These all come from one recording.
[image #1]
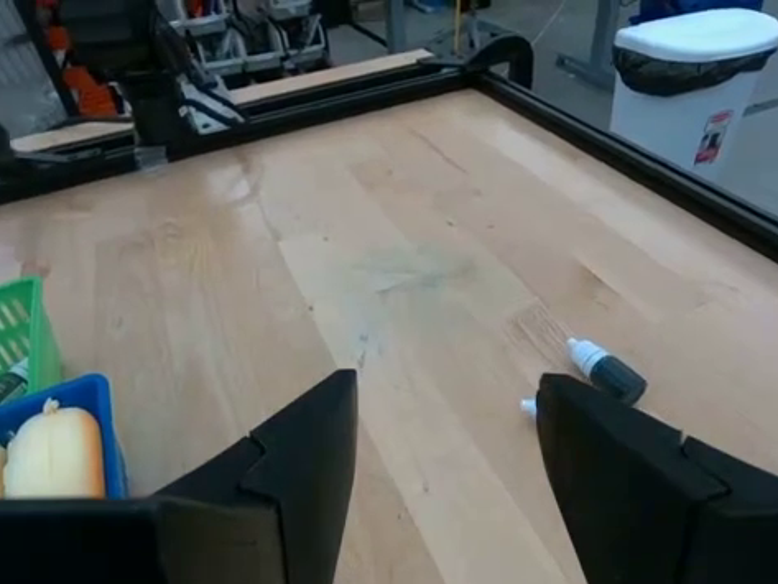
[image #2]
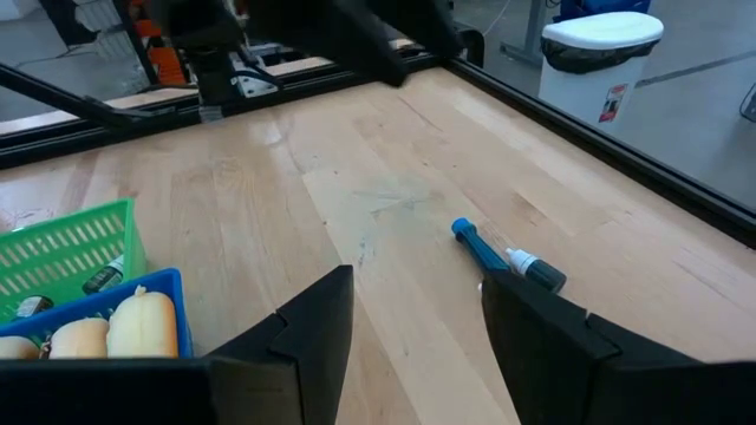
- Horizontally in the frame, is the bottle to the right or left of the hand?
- left
